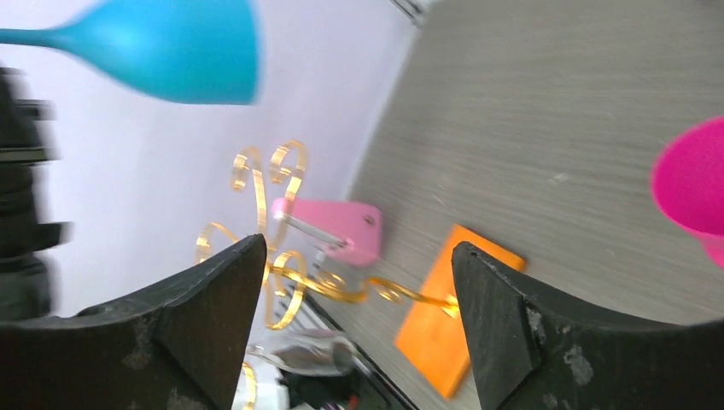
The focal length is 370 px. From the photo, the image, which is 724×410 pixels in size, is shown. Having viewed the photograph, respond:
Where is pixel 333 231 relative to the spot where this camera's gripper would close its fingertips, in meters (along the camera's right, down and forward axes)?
(-0.051, 0.027, 0.500)

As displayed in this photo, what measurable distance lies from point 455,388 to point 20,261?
49.8 cm

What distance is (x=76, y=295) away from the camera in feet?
2.15

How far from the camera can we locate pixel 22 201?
30.9cm

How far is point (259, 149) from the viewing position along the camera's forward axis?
77.1cm

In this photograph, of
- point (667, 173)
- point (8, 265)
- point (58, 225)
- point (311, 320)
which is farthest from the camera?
point (311, 320)

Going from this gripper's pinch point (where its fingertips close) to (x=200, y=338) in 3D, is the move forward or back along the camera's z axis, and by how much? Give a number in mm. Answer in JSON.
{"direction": "back", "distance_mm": 57}

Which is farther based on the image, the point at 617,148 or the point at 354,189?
the point at 354,189

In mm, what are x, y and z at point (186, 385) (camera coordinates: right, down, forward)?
(-42, 42, 86)

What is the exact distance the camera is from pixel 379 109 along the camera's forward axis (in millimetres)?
912

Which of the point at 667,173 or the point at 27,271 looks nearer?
the point at 667,173

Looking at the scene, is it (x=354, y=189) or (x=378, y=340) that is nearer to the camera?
(x=378, y=340)

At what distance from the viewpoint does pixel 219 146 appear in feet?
2.38

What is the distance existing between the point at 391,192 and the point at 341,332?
0.29 meters

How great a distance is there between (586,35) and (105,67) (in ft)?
1.89

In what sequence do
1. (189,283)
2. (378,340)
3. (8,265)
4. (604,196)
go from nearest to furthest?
(189,283) < (8,265) < (604,196) < (378,340)

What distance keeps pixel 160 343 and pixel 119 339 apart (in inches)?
0.52

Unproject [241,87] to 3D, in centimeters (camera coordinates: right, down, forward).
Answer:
(-8.7, -8.4, 26.1)

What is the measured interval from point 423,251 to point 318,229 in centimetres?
18.2

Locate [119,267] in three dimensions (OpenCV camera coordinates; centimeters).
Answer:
(-45.4, 11.5, 68.1)

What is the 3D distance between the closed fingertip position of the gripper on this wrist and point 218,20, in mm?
186

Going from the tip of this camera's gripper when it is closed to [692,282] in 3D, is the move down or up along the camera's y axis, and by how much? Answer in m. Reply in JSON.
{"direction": "down", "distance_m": 0.057}

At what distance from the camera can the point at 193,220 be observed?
2.410ft

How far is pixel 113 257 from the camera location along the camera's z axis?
2.203ft

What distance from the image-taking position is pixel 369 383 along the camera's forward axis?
0.61 metres

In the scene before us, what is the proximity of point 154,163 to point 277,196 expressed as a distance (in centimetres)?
25.2

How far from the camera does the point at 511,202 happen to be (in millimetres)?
524
